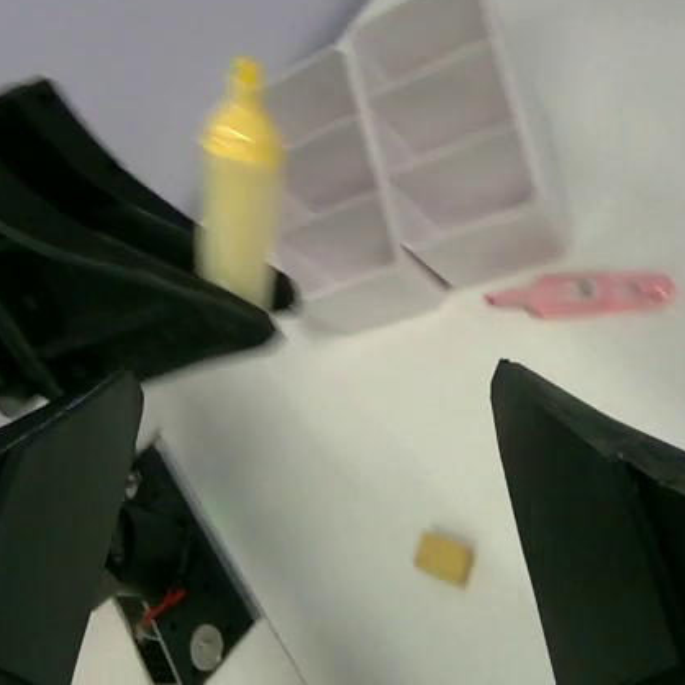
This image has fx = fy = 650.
Q1. Suppose someone mistakenly exchanged the positions of the small yellow cap located at (241, 131) and the yellow eraser. Would the yellow eraser end up on the left or right of the small yellow cap located at (241, 131) from this camera's view?
A1. left

Q2. If x-coordinates increased from the right edge toward the left edge, would the yellow eraser have a lower x-coordinate than the small yellow cap located at (241, 131)?
A2. yes

Q3. If a point cloud filter discards everything beyond a cutoff distance, which of the yellow eraser or the small yellow cap located at (241, 131) could survive while the other is cut?
A3. the small yellow cap

